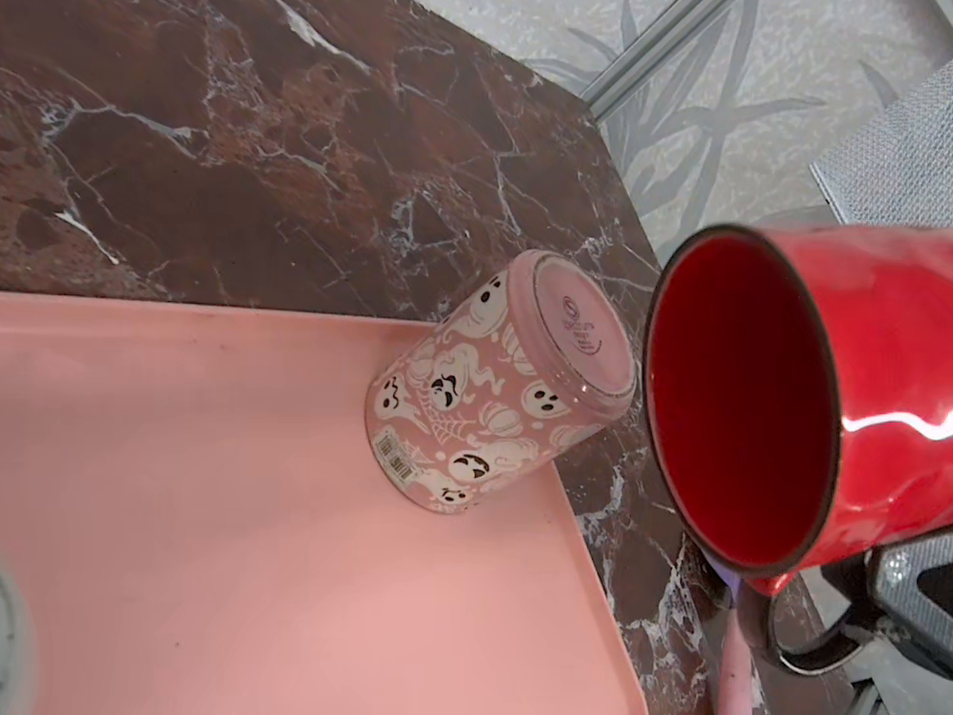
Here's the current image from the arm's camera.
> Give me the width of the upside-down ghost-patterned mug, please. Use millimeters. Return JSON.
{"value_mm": 78}
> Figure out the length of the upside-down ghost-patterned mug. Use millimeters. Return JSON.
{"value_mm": 140}
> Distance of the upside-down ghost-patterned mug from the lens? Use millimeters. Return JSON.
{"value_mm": 287}
